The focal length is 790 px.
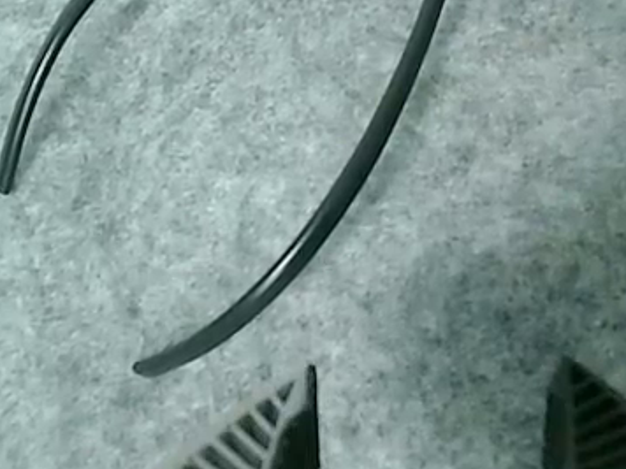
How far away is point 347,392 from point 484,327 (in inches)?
1.24

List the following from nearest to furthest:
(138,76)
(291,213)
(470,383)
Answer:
(470,383) → (291,213) → (138,76)

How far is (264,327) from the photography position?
173mm

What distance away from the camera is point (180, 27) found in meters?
0.198

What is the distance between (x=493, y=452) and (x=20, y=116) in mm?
134

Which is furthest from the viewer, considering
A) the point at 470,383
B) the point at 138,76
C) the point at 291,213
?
the point at 138,76

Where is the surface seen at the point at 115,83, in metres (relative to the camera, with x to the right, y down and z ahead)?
(-0.048, -0.037, 0.201)

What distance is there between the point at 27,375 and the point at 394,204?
3.73 inches

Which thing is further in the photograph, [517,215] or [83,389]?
[83,389]

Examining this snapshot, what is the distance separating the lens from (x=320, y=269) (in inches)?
6.72

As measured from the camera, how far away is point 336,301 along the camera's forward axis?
16.8cm

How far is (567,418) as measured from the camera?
0.098 meters

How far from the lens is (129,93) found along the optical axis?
0.199m

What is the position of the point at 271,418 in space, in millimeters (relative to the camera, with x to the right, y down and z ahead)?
(-6, 27, 116)

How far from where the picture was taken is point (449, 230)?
0.162 meters

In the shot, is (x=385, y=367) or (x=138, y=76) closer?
(x=385, y=367)

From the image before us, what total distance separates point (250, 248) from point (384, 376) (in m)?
0.042

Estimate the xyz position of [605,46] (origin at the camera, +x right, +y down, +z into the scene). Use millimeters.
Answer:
(60, -39, 158)

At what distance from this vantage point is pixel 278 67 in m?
0.185

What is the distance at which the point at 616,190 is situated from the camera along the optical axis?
0.496 ft

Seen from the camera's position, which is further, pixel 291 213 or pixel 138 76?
pixel 138 76

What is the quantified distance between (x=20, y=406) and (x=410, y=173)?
10.5 centimetres

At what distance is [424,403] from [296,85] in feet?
0.253
